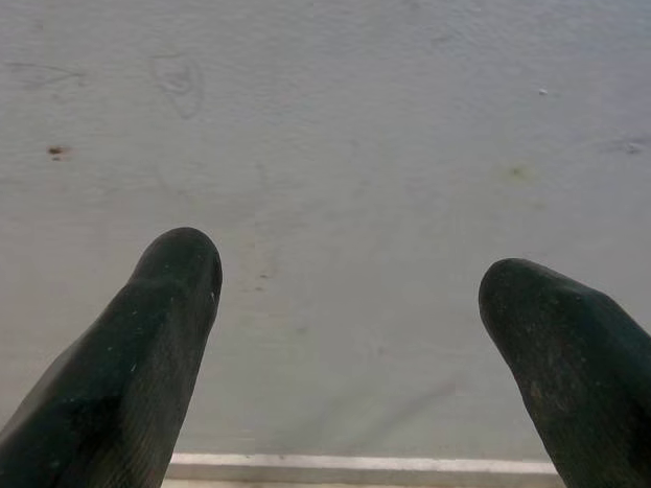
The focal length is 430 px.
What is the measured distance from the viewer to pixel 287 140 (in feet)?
0.967

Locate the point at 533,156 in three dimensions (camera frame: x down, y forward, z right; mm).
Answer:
(-63, 302, 149)

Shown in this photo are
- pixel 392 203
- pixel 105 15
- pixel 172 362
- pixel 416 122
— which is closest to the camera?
pixel 172 362

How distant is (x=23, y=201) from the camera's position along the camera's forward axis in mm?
334

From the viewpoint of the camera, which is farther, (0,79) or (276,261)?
(276,261)

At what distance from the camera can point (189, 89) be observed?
27.1 cm

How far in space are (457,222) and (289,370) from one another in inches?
10.82

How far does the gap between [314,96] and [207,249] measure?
0.661 feet

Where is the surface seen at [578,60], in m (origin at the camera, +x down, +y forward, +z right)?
(-0.112, 0.256, 0.154)

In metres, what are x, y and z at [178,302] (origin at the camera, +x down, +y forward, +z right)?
(0.010, 0.074, -0.026)

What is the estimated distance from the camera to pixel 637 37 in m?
0.247

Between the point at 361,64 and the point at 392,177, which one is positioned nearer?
the point at 361,64

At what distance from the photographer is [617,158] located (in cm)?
30.1

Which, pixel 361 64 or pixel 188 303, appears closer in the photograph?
pixel 188 303

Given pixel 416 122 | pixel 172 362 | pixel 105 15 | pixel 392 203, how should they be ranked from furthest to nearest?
pixel 392 203, pixel 416 122, pixel 105 15, pixel 172 362

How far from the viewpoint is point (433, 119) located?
0.284 meters

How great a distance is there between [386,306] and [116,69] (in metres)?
0.298

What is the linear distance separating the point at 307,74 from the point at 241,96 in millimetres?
45

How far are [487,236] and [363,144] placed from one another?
0.138m

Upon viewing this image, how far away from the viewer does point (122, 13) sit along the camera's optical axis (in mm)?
240

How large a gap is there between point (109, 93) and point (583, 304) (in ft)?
0.959

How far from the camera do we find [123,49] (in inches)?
9.98

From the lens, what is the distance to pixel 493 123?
11.23 inches
